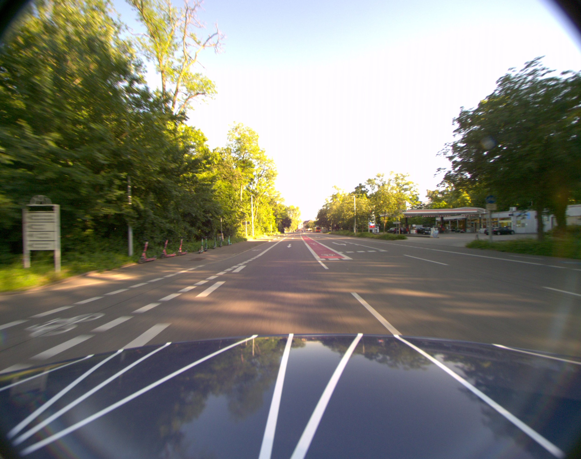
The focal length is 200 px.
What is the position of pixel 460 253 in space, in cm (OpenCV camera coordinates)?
(1031, 130, 1242)

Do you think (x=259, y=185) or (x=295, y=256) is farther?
(x=259, y=185)

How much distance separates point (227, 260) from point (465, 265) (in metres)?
11.9

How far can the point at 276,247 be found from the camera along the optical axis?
20605 mm

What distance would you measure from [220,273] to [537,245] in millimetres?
16078

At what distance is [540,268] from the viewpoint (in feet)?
25.0

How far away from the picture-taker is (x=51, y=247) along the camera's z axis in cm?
696

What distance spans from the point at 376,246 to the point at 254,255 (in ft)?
34.0

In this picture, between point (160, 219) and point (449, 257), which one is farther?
point (160, 219)

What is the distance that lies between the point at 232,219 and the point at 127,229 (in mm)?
16305

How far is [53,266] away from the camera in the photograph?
7.83m

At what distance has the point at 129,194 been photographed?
1069 centimetres

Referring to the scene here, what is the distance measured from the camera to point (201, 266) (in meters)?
10.4

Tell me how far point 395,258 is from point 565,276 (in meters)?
5.18

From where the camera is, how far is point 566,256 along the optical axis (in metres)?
9.25

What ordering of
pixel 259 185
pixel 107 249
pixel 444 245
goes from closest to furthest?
pixel 107 249, pixel 444 245, pixel 259 185

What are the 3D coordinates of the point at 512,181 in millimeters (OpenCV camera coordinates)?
(12540, -2826, 11587)

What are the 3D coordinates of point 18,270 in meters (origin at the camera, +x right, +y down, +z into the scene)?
(-9.86, 1.41, 7.37)

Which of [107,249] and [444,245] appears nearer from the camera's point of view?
[107,249]

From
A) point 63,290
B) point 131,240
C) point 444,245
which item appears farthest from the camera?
point 444,245

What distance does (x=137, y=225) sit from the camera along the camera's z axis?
10244 mm

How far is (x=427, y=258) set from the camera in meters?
10.4

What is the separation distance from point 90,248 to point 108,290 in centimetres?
486
